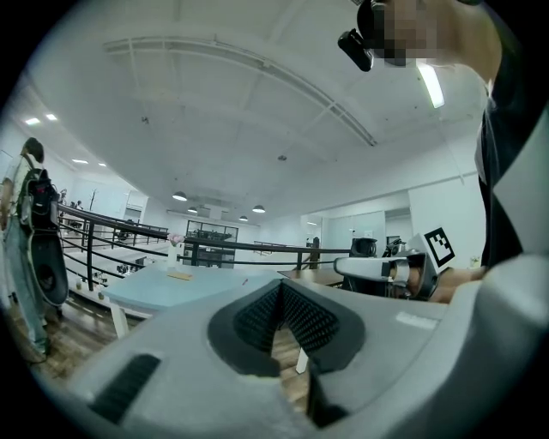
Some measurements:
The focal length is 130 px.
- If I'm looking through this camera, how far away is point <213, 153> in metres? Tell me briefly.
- Somewhere near 3.64 m.
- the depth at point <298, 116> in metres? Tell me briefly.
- About 2.42 m from the camera.
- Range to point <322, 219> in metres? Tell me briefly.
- Point <322, 219> sits about 5.78 m away.
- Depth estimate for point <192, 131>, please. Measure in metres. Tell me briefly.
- It's 2.74 m away.
